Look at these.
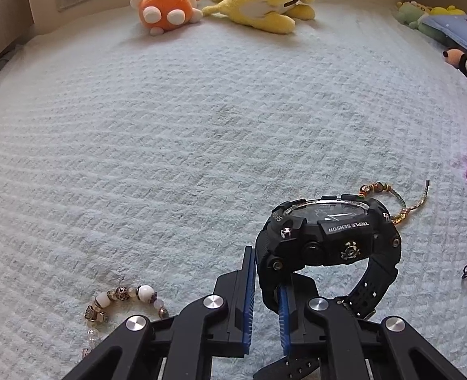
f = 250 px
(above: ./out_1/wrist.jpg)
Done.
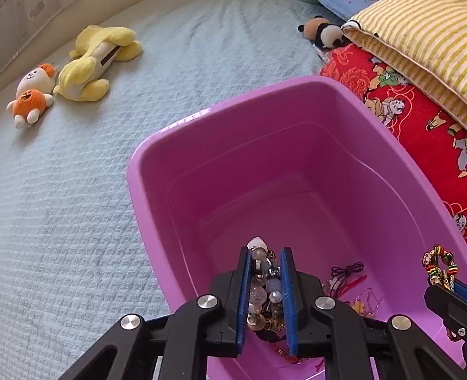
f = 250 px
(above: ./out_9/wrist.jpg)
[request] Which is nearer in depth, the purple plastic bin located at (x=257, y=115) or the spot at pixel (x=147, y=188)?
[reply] The spot at pixel (x=147, y=188).
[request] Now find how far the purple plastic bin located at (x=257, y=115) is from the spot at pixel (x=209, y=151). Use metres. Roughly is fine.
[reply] 0.07 metres.
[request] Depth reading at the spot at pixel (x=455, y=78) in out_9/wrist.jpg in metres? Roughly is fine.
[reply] 0.16 metres.
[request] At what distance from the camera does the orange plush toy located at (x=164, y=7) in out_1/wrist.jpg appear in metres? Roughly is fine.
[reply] 0.37 metres.
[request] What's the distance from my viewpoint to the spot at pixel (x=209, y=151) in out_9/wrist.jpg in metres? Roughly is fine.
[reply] 0.27 metres.
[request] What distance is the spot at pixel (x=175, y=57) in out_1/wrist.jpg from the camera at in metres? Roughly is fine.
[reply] 0.34 metres.
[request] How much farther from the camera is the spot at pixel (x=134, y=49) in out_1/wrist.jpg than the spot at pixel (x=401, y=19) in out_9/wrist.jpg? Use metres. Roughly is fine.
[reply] 0.16 metres.
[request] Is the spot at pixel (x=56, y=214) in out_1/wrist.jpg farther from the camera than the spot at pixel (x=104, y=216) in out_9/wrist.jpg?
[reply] Nope.
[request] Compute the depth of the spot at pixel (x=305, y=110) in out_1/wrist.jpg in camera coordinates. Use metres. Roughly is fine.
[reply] 0.26 metres.
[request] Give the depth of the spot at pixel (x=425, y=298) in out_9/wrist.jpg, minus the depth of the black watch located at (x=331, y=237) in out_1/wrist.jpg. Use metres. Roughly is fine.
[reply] 0.03 metres.
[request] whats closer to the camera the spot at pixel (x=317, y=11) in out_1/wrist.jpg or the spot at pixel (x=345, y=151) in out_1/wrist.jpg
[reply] The spot at pixel (x=345, y=151) in out_1/wrist.jpg.
